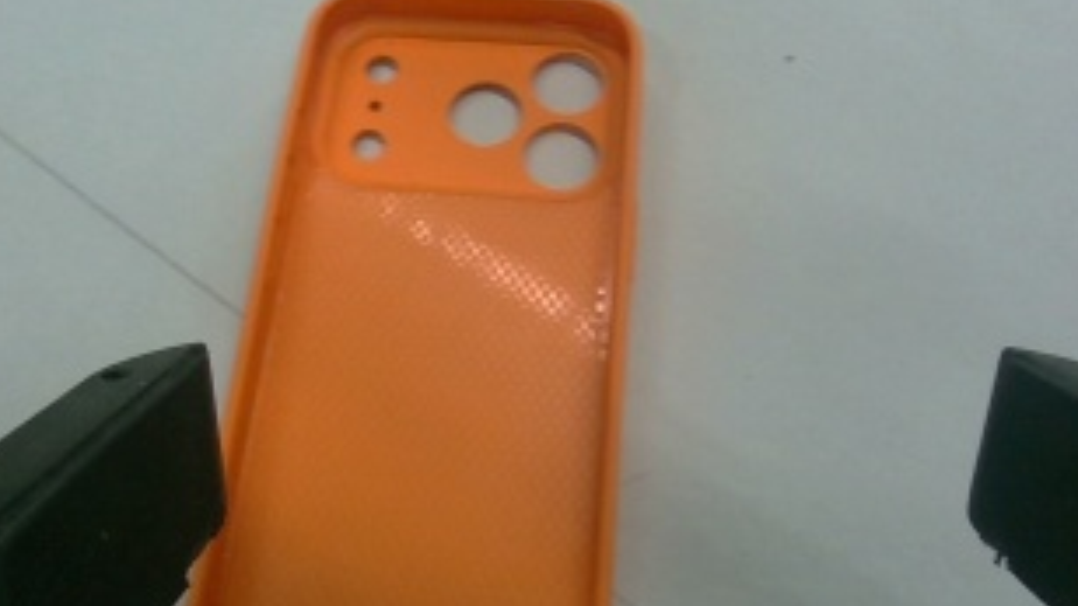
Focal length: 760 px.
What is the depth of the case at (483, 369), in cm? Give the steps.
Real size ≈ 7.8 cm
Edges: (240, 354), (624, 379)
Size in the image = sqrt((624 - 240)^2 + (379 - 354)^2) = 385 px
Depth = focal length * real size / size in the image = 760 * 7.8 / 385 = 15.4 cm
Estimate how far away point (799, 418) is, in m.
0.152
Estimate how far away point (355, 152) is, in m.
0.172
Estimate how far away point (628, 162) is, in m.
0.167
